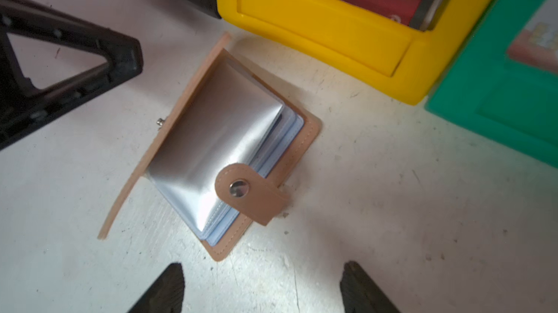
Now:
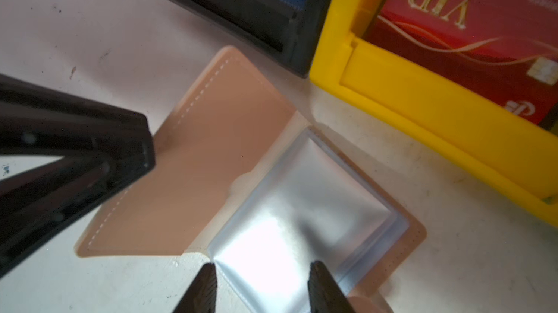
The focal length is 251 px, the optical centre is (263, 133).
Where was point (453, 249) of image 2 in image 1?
[352, 154]
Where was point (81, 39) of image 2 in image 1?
hidden
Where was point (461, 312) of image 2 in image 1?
[361, 208]
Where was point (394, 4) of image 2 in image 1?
out of view
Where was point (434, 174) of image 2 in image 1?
[335, 93]
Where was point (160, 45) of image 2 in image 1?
[125, 20]
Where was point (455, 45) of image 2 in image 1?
out of view
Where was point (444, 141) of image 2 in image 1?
[314, 43]
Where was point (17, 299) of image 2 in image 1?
[3, 251]
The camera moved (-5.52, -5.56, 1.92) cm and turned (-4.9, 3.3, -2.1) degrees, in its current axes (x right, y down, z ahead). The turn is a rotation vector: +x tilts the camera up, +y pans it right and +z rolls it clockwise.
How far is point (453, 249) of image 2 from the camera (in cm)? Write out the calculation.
Same point in image 1: (352, 154)
Lens distortion: small, but non-square pixels can throw off triangulation
Depth by eye ~ 12.9 cm
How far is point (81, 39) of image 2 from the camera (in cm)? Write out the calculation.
Same point in image 1: hidden, so can't triangulate
Depth by eye ~ 21.2 cm
